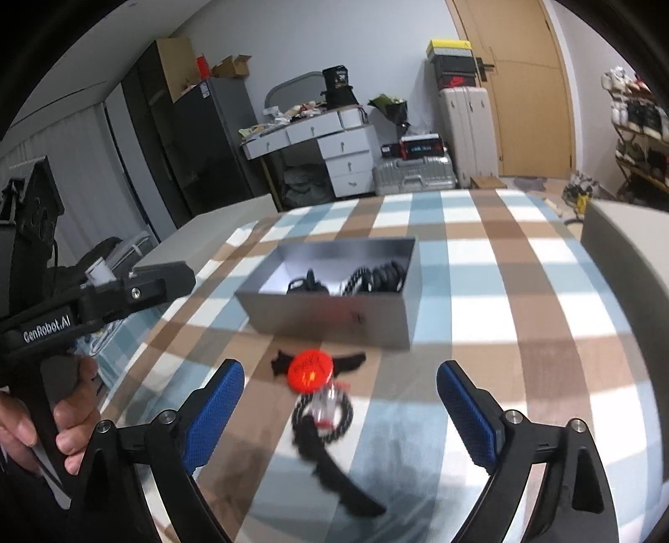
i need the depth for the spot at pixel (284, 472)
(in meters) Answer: 0.158m
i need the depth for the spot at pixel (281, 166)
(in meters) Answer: 2.049m
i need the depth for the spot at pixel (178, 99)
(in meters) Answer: 1.416m
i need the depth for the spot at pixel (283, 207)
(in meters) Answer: 2.100m
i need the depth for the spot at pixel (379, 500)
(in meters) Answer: 0.128m
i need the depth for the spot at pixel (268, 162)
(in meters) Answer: 1.884m
